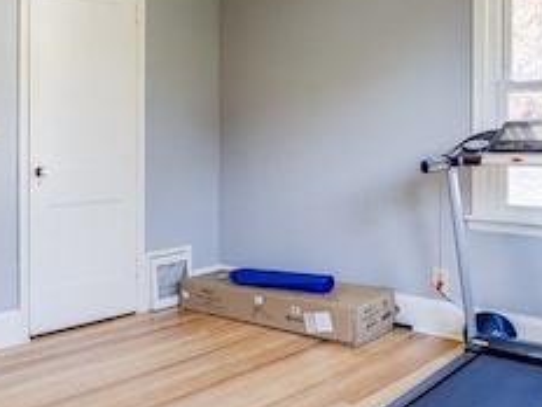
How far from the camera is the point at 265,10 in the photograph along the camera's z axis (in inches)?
177

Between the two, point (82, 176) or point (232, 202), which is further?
point (232, 202)

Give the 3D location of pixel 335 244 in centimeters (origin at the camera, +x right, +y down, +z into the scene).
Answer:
(35, 24, 432)

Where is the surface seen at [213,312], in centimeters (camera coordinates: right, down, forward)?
(-38, 67, 424)

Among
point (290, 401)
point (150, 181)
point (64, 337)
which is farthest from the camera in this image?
point (150, 181)

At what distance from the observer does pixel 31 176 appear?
350cm

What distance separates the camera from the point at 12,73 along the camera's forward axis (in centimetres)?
334

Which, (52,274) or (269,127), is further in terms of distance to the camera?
(269,127)

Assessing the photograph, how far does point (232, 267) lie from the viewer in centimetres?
476

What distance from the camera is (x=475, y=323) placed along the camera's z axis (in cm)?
366

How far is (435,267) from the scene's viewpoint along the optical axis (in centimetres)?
400

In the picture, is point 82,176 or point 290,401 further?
point 82,176

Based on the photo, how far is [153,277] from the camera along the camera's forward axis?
4295 millimetres

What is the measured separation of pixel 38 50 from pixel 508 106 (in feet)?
8.06

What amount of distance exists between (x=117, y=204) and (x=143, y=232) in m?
0.29

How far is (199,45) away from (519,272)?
235cm

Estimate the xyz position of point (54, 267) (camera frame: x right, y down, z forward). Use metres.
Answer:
(-1.22, 0.37, 3.67)

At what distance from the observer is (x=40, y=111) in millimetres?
3522

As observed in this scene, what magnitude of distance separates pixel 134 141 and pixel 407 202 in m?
1.62

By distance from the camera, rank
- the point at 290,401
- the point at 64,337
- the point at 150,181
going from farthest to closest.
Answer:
the point at 150,181
the point at 64,337
the point at 290,401

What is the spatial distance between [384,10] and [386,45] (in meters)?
0.20

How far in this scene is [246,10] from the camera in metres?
4.58

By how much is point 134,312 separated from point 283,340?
0.98 metres
